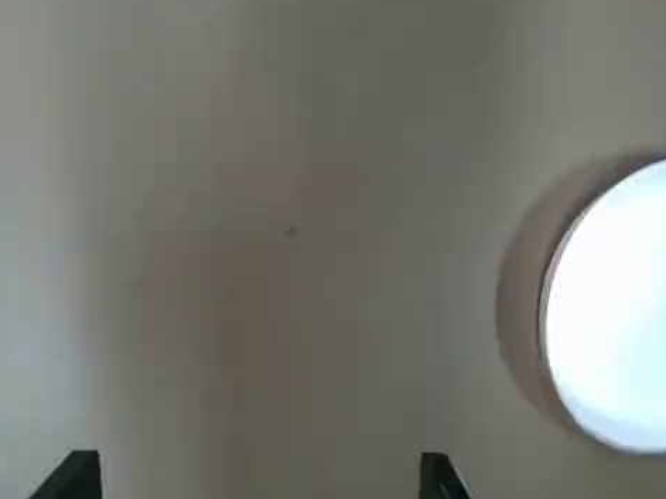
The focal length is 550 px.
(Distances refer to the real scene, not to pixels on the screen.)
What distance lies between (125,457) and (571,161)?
0.317m

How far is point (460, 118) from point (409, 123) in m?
0.031

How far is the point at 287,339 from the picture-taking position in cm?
31.2

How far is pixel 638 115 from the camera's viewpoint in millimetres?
358

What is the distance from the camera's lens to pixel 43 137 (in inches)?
10.57

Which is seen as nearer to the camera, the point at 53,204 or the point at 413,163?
the point at 53,204

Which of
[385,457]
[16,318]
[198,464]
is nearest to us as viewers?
[16,318]

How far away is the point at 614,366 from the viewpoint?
0.363 meters

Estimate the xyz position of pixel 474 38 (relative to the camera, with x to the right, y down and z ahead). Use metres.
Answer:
(0.079, -0.119, 0.325)

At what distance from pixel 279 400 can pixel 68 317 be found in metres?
0.126

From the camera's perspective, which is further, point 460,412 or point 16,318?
point 460,412

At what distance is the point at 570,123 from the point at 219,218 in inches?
8.60

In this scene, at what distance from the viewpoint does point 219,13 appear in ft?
0.939

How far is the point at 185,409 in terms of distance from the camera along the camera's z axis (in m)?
0.300

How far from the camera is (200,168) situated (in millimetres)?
290

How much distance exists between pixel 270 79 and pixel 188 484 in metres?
0.232

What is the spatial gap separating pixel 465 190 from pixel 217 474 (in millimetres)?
222

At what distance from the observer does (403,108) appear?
31.7cm

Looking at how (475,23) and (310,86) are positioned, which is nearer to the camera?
(310,86)

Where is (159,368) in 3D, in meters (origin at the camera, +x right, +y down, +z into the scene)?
(-0.096, 0.066, 0.294)

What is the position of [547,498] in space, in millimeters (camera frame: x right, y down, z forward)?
(145, 169, 371)

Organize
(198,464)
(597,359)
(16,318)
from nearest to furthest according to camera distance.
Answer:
(16,318) → (198,464) → (597,359)

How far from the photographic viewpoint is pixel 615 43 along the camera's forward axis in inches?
13.74
